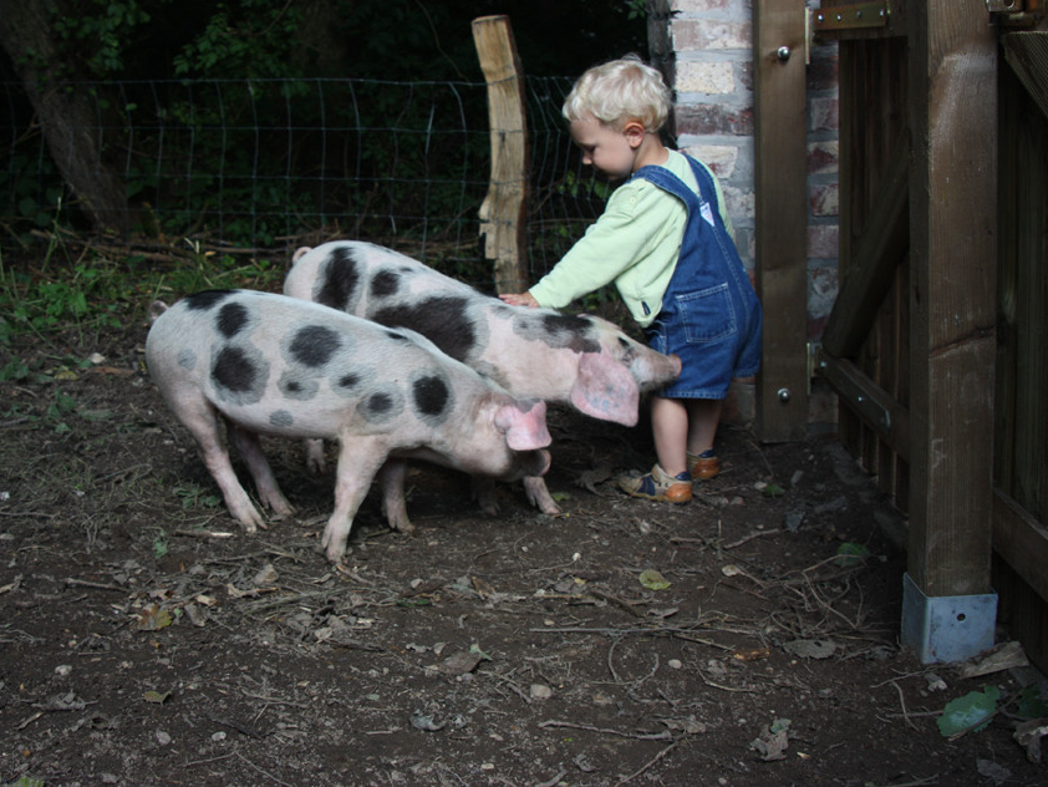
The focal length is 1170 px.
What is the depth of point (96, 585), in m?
3.69
